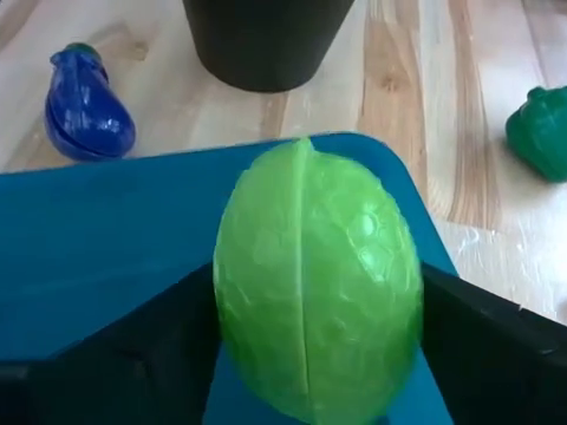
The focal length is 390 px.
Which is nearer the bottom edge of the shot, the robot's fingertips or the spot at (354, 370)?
the spot at (354, 370)
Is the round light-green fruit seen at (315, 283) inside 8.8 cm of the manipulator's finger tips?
yes
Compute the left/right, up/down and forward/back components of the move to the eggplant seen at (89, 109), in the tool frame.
left 9.9 cm / up 3.9 cm / forward 7.9 cm
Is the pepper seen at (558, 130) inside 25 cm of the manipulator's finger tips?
yes
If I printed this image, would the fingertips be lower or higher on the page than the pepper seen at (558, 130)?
lower
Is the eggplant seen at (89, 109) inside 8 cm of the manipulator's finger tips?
no
